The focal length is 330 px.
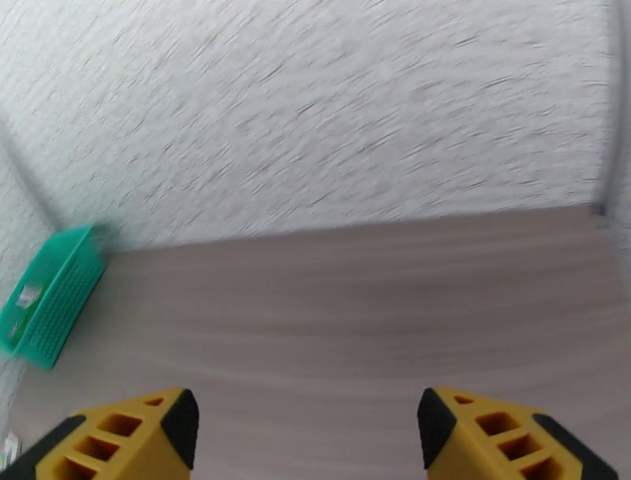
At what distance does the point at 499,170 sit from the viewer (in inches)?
16.00

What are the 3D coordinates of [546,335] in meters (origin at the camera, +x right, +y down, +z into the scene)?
(0.250, 0.099, 0.278)

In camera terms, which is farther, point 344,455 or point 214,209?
point 214,209

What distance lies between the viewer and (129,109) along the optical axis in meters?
0.44

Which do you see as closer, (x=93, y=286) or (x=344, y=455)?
(x=344, y=455)

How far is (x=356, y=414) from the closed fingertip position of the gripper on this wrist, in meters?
0.24

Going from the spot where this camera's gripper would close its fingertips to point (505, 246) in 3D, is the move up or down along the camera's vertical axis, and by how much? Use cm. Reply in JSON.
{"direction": "up", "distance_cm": 4.5}

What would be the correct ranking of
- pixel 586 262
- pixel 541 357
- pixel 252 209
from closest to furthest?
pixel 541 357 → pixel 586 262 → pixel 252 209

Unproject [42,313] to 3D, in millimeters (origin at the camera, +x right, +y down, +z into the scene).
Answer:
(-504, 130, 435)

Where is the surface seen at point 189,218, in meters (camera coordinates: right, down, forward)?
(-0.233, -0.047, 0.588)

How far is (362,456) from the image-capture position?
10.24 inches

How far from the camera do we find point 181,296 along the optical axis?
1.634 feet

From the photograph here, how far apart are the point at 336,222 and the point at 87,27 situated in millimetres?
539

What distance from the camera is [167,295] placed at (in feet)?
1.68

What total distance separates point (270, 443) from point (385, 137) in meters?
0.39

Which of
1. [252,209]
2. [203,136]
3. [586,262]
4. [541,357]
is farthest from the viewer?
[252,209]

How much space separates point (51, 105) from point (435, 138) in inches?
27.40

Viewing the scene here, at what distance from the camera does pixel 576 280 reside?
30.2cm

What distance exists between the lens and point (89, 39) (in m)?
0.34

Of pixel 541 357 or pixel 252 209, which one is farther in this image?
pixel 252 209

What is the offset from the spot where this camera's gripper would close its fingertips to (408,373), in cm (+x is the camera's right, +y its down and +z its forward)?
(9.3, 8.3, 22.1)

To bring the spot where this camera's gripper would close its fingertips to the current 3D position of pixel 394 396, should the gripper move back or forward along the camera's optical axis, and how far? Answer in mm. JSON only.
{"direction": "forward", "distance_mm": 207}

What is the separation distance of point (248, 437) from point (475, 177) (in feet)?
1.44

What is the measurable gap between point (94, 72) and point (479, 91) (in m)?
0.58

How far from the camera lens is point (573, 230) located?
0.35 metres

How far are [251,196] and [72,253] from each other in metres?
0.39

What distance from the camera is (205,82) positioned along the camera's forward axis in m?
0.40
